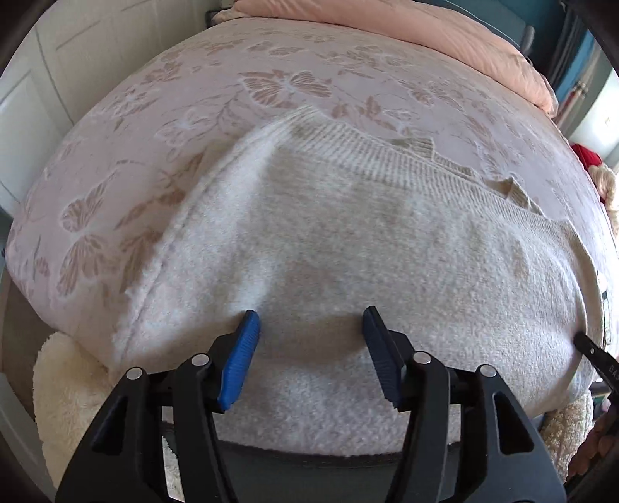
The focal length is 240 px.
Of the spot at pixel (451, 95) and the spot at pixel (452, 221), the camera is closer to the spot at pixel (452, 221).
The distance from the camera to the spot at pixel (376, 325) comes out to 10cm.
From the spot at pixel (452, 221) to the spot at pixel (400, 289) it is 7cm.
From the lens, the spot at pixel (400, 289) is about 12cm away.
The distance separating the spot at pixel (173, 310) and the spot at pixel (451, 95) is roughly 56cm.
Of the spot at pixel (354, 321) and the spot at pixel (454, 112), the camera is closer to the spot at pixel (354, 321).
